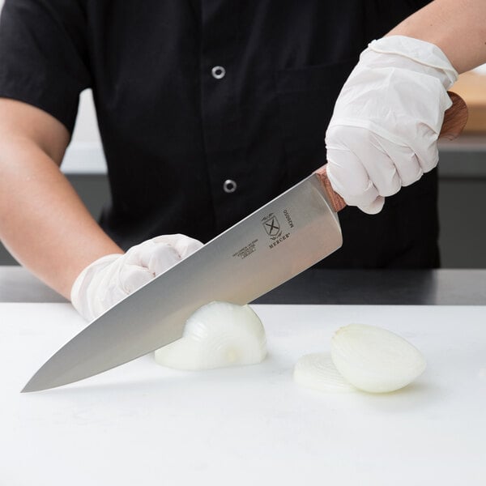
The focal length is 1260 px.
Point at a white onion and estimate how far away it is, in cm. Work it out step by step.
Pixel: (217, 339)
Endpoints: (155, 356), (262, 326)
Apparent span = √((262 - 155)² + (356 - 326)²) = 111 px
Physical span ≈ 9.3 cm
Distance from the camera = focal length × physical span / apparent span = 1260 × 9.3 / 111 = 105.6 cm
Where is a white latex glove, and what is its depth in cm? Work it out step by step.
Pixel: (387, 120)
Endpoints: (353, 204), (421, 40)
Apparent span = √((421 - 353)² + (204 - 40)²) = 178 px
Physical span ≈ 14.8 cm
Distance from the camera = focal length × physical span / apparent span = 1260 × 14.8 / 178 = 104.8 cm
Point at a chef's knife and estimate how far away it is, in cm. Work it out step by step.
Pixel: (216, 274)
Endpoints: (25, 388), (466, 119)
Apparent span = √((466 - 25)² + (388 - 119)²) = 517 px
Physical span ≈ 43.5 cm
Distance from the camera = focal length × physical span / apparent span = 1260 × 43.5 / 517 = 106.0 cm
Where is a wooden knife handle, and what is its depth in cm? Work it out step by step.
Pixel: (446, 132)
Endpoints: (326, 192), (466, 109)
Apparent span = √((466 - 326)² + (192 - 109)²) = 163 px
Physical span ≈ 14.0 cm
Distance from the camera = focal length × physical span / apparent span = 1260 × 14.0 / 163 = 108.2 cm
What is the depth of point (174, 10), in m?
1.324
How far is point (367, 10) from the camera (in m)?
1.344
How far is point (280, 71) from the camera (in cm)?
131.7
